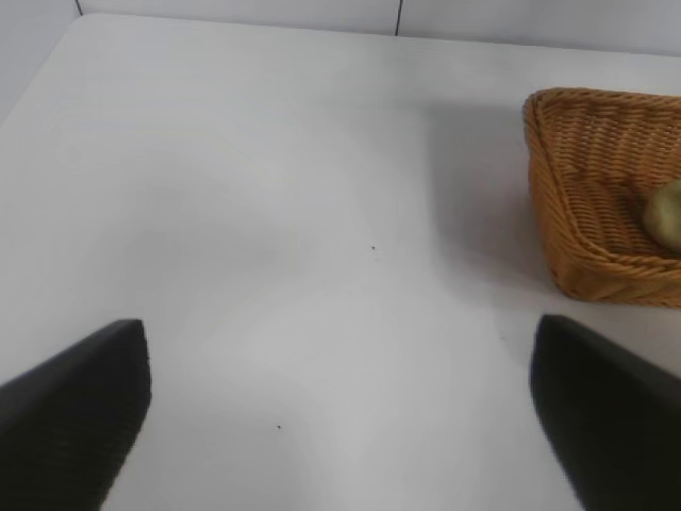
the surface at (474, 479) compared to the surface at (268, 265), nearer ... The surface at (474, 479)
the surface at (127, 347) camera distance ... 11.1 cm
straight-line distance the surface at (241, 125) to the surface at (43, 174) ... 18.5 cm
estimated depth of the surface at (241, 125) ... 55.7 cm
sensor-to-surface at (43, 174) distance ... 50.0 cm
farther from lens, the surface at (601, 317) or the surface at (137, 462) ... The surface at (601, 317)
